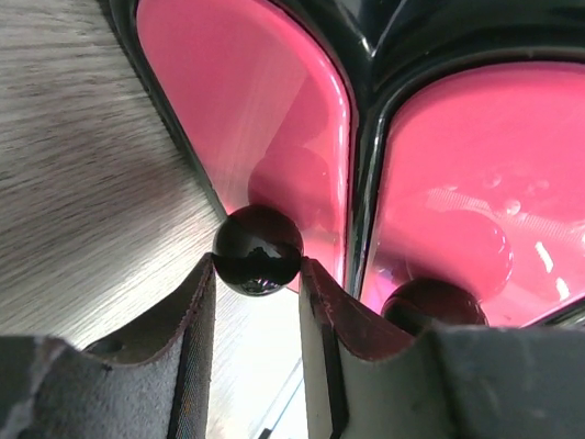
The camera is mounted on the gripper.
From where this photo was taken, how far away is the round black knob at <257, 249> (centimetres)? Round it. 14 centimetres
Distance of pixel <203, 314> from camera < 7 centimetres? No
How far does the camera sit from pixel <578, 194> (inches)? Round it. 3 inches
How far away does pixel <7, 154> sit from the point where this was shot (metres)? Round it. 0.08 metres
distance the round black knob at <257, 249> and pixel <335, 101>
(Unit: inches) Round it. 3 inches
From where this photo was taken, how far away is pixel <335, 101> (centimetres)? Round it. 8 centimetres
